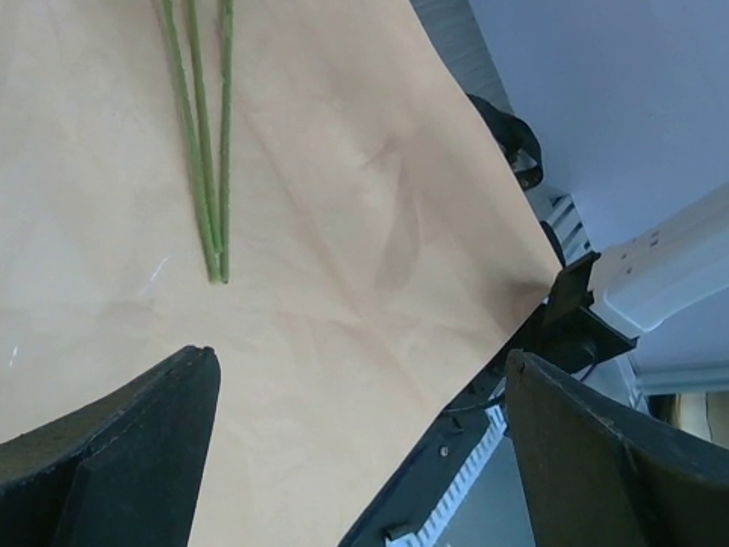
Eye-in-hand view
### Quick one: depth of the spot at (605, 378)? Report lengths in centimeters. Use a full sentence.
The distance between the lens and the spot at (605, 378) is 76.5 centimeters.

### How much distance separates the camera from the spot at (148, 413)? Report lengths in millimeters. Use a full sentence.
The camera sees the spot at (148, 413) at a depth of 101 millimeters.

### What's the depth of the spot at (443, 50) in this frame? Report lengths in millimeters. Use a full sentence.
In this image, the depth of the spot at (443, 50) is roughly 648 millimeters.

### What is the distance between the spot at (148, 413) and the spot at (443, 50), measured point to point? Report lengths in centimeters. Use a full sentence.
A straight line from the spot at (148, 413) to the spot at (443, 50) would be 62.1 centimeters long.

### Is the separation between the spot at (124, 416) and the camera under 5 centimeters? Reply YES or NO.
NO

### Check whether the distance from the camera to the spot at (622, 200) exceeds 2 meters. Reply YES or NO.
NO

